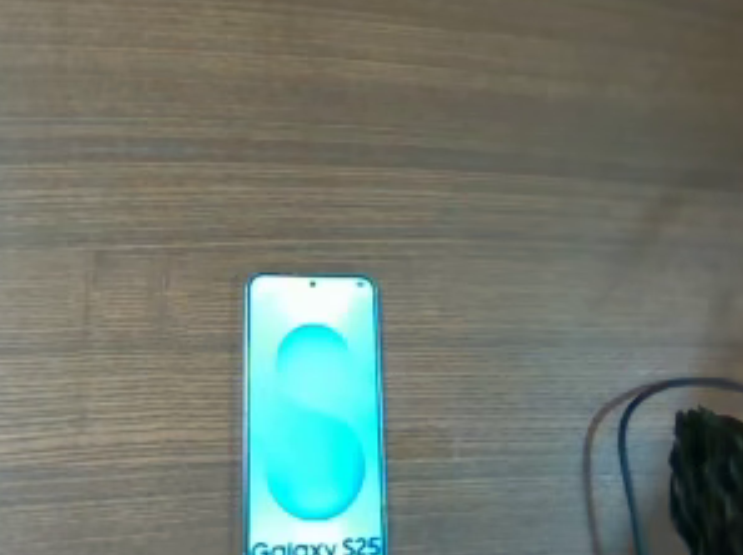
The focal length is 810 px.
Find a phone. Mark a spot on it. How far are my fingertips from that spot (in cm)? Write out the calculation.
Where the fingertips would meet: pixel (301, 451), depth ≈ 9.5 cm
Phone: pixel (316, 398), depth ≈ 41.0 cm
Ahead = object depth - fingertip depth = 41.0 - 9.5 = 31.5 cm
Right of the fingertips ≈ 0.5 cm
Down from the fingertips ≈ 8.5 cm
Straight-line distance = √(ahead² + right² + down²) = √(31.5² + 0.5² + 8.5²) = 32.6 cm
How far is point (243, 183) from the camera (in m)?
0.442
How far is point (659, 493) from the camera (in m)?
0.451
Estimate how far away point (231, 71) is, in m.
0.460
